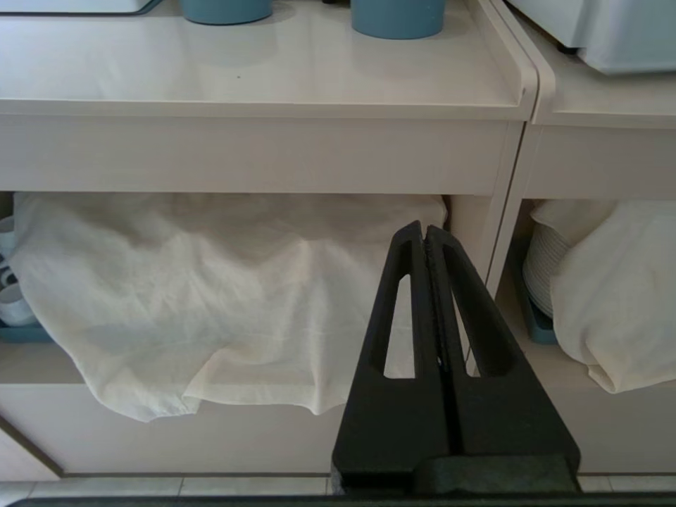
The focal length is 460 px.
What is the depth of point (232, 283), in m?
0.716
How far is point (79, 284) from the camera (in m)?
0.735
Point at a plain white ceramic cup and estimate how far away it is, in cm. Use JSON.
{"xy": [13, 308], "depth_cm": 77.7}
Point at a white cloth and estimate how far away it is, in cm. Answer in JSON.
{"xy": [201, 293], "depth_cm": 72.8}
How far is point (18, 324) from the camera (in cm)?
78.7
